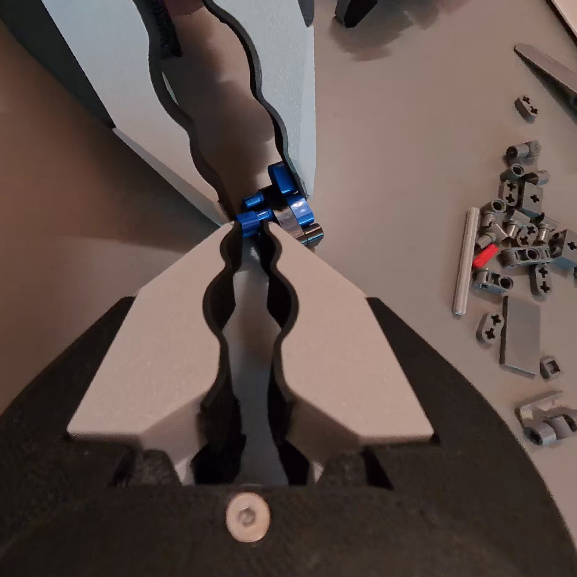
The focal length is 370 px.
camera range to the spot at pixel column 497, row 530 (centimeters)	6
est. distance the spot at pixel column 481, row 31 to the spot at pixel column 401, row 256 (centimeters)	17
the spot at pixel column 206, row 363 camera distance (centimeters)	8
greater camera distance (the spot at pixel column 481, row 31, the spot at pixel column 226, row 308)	spot at pixel column 481, row 31
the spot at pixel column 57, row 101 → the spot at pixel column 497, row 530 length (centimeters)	22
